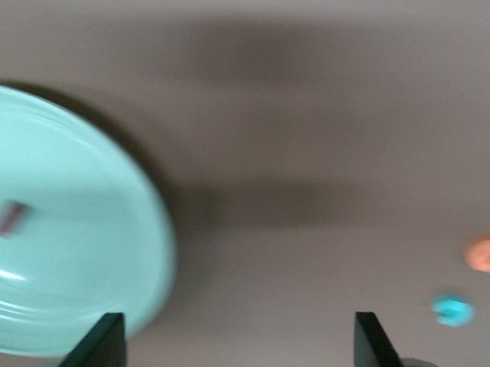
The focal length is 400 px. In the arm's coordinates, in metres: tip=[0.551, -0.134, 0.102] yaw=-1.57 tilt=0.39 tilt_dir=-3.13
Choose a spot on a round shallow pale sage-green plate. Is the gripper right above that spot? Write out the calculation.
Round shallow pale sage-green plate: pixel (87, 260)
Where the gripper would land: (248, 190)
Gap right in the picture ≈ -0.112 m
Gap up in the picture ≈ -0.048 m
Picture right, in the arm's axes = (cos(yaw), sin(yaw)) = (cos(-1.57), sin(-1.57)) = (0.001, -1.000)
Picture up, in the arm's axes = (-sin(yaw), cos(yaw)) = (1.000, 0.001)
Move = gap right × picture right + gap up × picture up = -0.112 × (0.001, -1.000) + (-0.048) × (1.000, 0.001) = (-0.048, 0.112) m
New position = tip + move = (0.551, -0.134) + (-0.048, 0.112) = (0.503, -0.022) m
Length of the move = √((-0.048)² + 0.112²) = 0.122 m
Lined up (within 0.02 m)? 0.122 ≥ 0.02, so no
